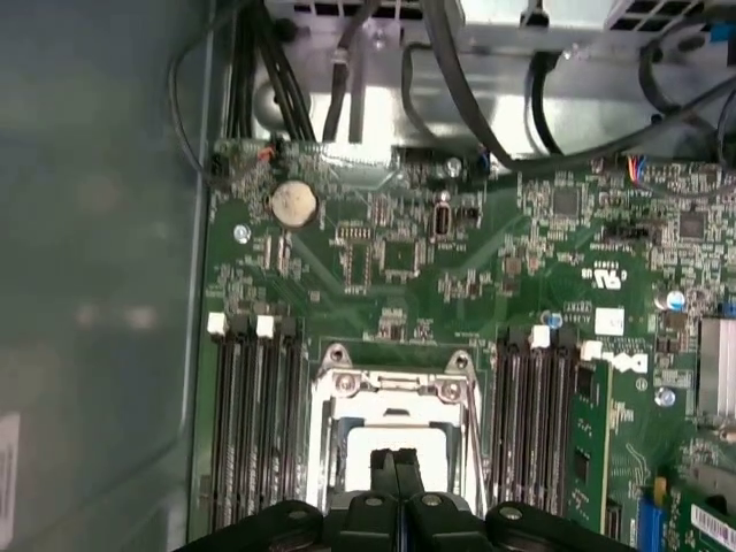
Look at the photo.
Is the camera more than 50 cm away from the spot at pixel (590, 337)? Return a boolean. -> False
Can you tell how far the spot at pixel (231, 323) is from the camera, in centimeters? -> ~19.4 cm.
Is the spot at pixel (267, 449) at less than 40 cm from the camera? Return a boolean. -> True
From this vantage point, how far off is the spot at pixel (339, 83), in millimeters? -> ~225 mm.
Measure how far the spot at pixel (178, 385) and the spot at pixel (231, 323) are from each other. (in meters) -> ~0.035 m.
